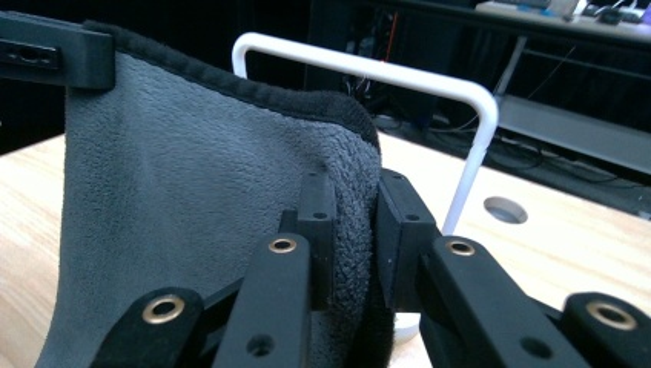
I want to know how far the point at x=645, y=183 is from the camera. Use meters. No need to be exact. I'd estimate 1.59 meters.
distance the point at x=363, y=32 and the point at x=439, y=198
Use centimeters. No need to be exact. It comes to 162 centimeters.
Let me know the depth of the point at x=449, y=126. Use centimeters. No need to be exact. Roughly 195 centimeters from the viewpoint.
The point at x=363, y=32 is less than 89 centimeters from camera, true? No
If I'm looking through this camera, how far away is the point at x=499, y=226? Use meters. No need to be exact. Somewhere near 0.37 meters.
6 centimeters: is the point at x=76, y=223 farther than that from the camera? Yes
